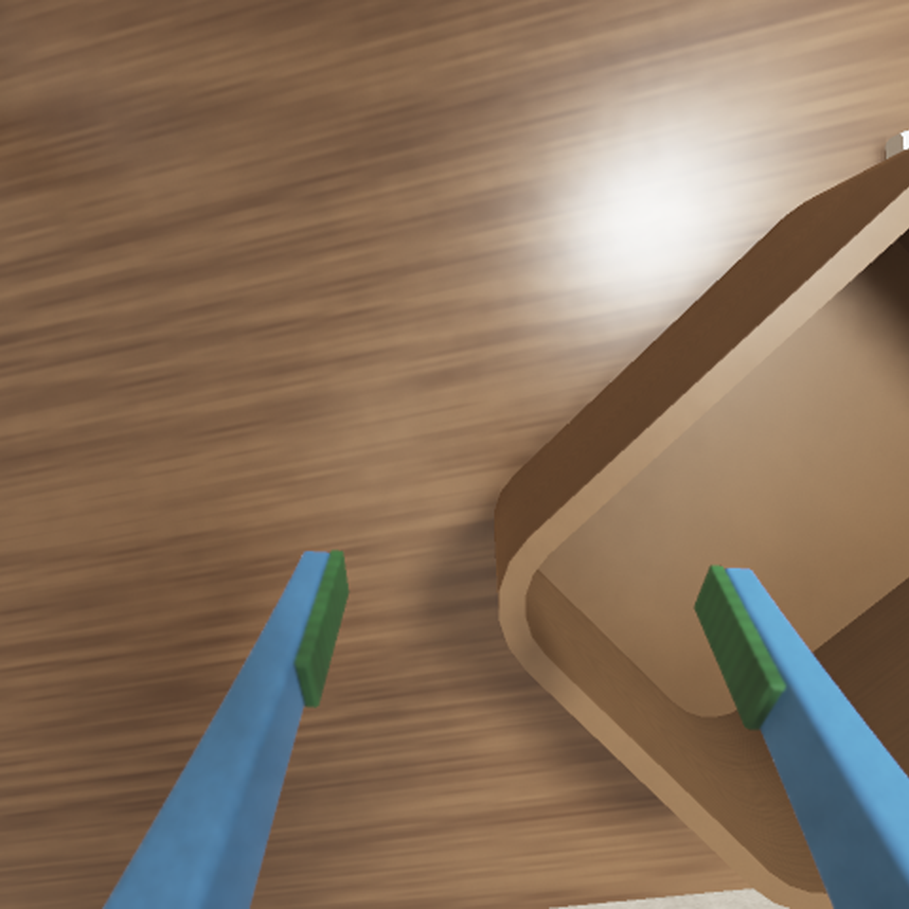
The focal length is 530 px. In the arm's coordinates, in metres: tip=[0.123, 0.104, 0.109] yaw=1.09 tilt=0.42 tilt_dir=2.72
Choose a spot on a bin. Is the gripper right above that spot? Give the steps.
Bin: pixel (824, 499)
Where the gripper would land: (500, 455)
Error right in the picture: about 0.128 m
Error up in the picture: about -0.012 m
Picture right, in the arm's axes = (cos(yaw), sin(yaw)) = (cos(1.09), sin(1.09)) = (0.462, 0.887)
Picture up, in the arm's axes = (-sin(yaw), cos(yaw)) = (-0.887, 0.462)
Move = error right * picture right + error up * picture up = 0.128 * (0.462, 0.887) + (-0.012) * (-0.887, 0.462) = (0.070, 0.108) m
Target = tip + move = (0.123, 0.104) + (0.070, 0.108) = (0.193, 0.212) m
Length of the move = sqrt(0.070^2 + 0.108^2) = 0.129 m
Lined up (within 0.02 m)? 0.129 >= 0.02, so no
